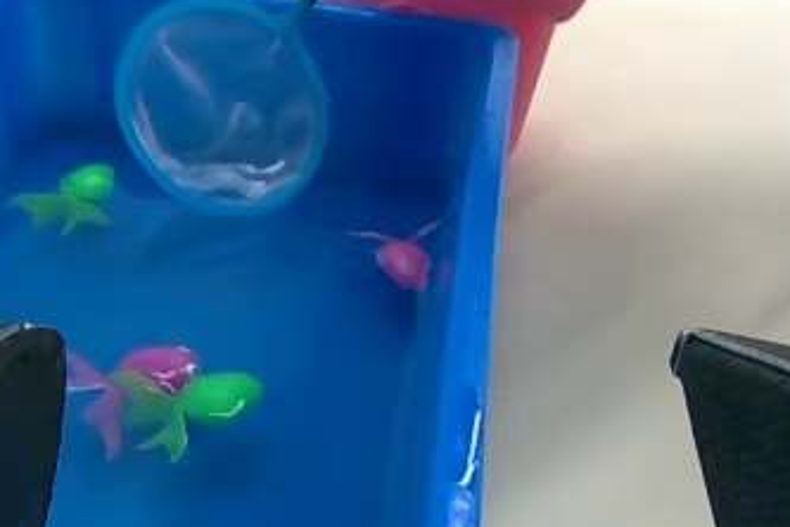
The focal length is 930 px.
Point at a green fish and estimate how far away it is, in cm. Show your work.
Location: (88, 186)
Edges: (32, 223), (112, 187)
Size in the image = √((112 - 32)² + (223 - 187)²) = 88 px
True size ≈ 3.0 cm
Depth = focal length × true size / size in the image = 930 × 3.0 / 88 = 31.7 cm
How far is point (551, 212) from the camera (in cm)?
37.4
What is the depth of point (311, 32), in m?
0.31
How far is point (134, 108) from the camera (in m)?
0.31
